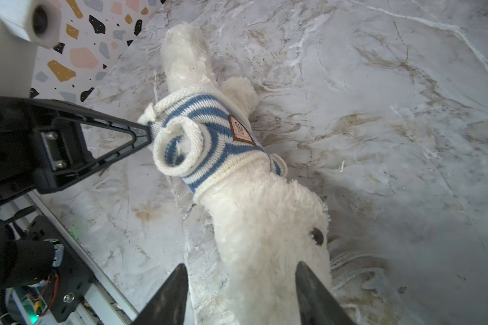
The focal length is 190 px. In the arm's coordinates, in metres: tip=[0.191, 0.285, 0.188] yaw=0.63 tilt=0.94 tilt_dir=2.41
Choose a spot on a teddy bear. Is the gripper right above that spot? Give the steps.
Teddy bear: pixel (270, 217)
Where the gripper would land: (261, 267)
Gap right in the image ≈ 0.009 m
Gap up in the image ≈ 0.037 m
Image right, in the arm's axes = (cos(yaw), sin(yaw)) = (cos(0.63), sin(0.63)) = (0.808, 0.589)
Image up, in the arm's axes = (-sin(yaw), cos(yaw)) = (-0.589, 0.808)
Move = gap right × image right + gap up × image up = 0.009 × (0.808, 0.589) + 0.037 × (-0.589, 0.808) = (-0.015, 0.035) m
New position = tip + move = (0.191, 0.285) + (-0.015, 0.035) = (0.176, 0.320) m
Distance to move = √((-0.015)² + 0.035²) = 0.038 m
Lined up (within 0.02 m)? 0.038 ≥ 0.02, so no
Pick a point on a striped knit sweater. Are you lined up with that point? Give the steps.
Striped knit sweater: pixel (205, 142)
Where the gripper would land: (261, 267)
Gap right in the image ≈ -0.037 m
Gap up in the image ≈ 0.092 m
Image right, in the arm's axes = (cos(yaw), sin(yaw)) = (cos(0.63), sin(0.63)) = (0.808, 0.589)
Image up, in the arm's axes = (-sin(yaw), cos(yaw)) = (-0.589, 0.808)
Move = gap right × image right + gap up × image up = -0.037 × (0.808, 0.589) + 0.092 × (-0.589, 0.808) = (-0.084, 0.053) m
New position = tip + move = (0.191, 0.285) + (-0.084, 0.053) = (0.107, 0.338) m
Distance to move = √((-0.084)² + 0.053²) = 0.099 m
Lined up (within 0.02 m)? 0.099 ≥ 0.02, so no
